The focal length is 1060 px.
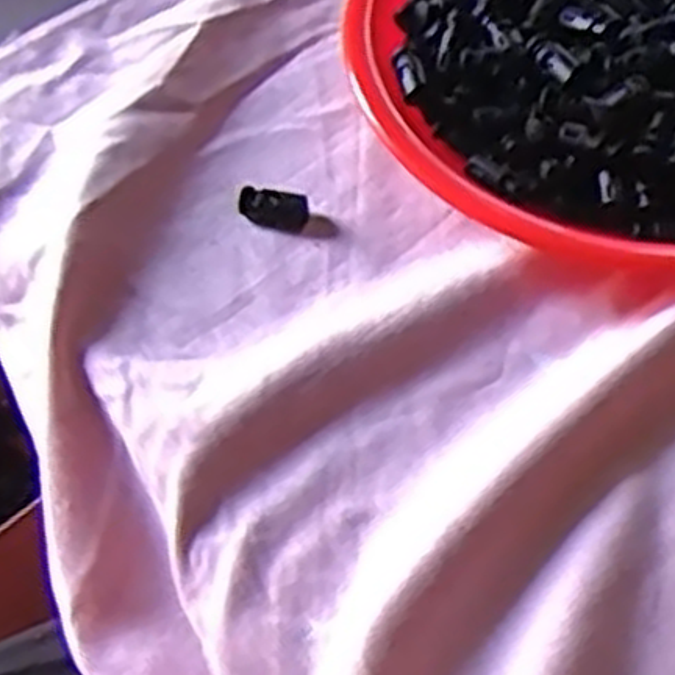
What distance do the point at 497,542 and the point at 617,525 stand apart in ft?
0.142

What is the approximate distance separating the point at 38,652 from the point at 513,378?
0.660ft

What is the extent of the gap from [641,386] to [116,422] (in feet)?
0.614

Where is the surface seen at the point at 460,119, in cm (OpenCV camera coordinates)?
(5.2, -9.1, 44.9)

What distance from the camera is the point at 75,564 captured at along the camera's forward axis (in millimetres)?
387

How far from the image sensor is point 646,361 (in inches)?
14.87

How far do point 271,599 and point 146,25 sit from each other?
0.274 metres

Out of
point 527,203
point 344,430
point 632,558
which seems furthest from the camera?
point 527,203

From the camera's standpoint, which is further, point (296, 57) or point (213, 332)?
point (296, 57)

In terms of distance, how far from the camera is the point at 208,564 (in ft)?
1.159

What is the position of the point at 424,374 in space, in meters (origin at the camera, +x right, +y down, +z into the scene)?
(0.032, 0.014, 0.393)

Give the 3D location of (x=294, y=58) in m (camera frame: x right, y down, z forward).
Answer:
(-0.018, -0.125, 0.497)

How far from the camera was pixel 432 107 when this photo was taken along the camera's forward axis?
0.453 meters

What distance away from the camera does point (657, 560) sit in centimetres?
34.4

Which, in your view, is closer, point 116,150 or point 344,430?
point 344,430

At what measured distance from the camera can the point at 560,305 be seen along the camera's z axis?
1.346 feet

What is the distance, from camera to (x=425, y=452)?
1.230 ft

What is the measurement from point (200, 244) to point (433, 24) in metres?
0.143

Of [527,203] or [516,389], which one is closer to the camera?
[516,389]

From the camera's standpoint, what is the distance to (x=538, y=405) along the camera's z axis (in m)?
0.380

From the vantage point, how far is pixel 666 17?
452 millimetres

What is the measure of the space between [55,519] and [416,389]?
0.443ft

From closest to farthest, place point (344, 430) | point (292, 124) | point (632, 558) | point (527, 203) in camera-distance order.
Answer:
point (632, 558) → point (344, 430) → point (527, 203) → point (292, 124)
